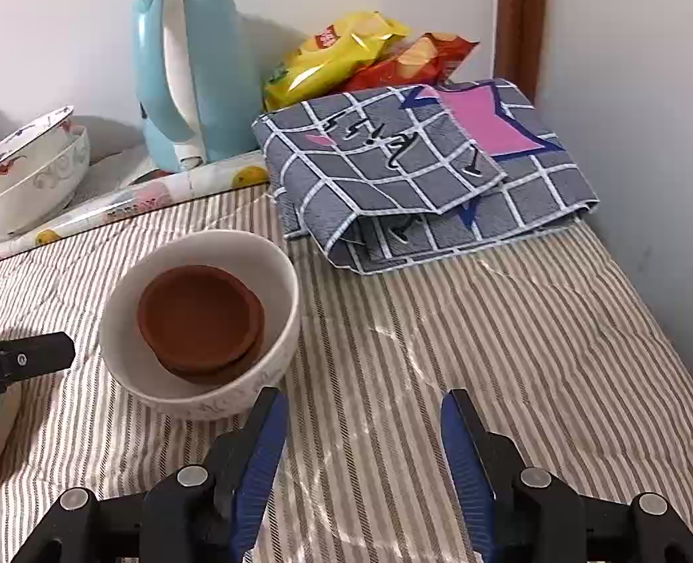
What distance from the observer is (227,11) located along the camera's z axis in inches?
13.28

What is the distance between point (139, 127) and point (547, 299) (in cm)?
55.0

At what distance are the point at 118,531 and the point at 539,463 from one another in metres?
0.210

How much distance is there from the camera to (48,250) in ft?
1.207

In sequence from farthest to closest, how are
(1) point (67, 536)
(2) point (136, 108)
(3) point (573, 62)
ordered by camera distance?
(2) point (136, 108), (3) point (573, 62), (1) point (67, 536)

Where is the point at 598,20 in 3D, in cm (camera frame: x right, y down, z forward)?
(28.9, -31.1, 34.0)

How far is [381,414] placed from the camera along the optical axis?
0.747 ft

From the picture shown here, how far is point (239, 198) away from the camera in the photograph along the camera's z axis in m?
0.383

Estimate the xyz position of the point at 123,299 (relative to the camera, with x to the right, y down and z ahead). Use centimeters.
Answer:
(-13.9, 1.0, 22.8)

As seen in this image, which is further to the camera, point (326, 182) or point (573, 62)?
point (573, 62)

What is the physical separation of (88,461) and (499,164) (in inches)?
15.23

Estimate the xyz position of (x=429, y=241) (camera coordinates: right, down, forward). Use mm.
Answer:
(65, -31, 313)

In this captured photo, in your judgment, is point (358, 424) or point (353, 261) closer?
point (358, 424)

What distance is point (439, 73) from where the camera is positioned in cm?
34.6

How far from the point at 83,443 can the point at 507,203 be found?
373mm

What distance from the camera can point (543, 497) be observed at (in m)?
0.062

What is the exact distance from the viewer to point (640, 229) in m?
0.379

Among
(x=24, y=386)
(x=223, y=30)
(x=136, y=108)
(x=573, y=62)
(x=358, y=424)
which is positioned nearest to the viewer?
(x=358, y=424)

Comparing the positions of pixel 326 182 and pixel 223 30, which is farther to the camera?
pixel 223 30

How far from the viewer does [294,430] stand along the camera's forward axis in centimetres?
22.4

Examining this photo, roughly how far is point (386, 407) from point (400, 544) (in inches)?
3.18

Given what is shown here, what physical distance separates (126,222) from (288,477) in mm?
313

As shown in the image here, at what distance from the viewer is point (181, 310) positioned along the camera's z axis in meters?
0.229
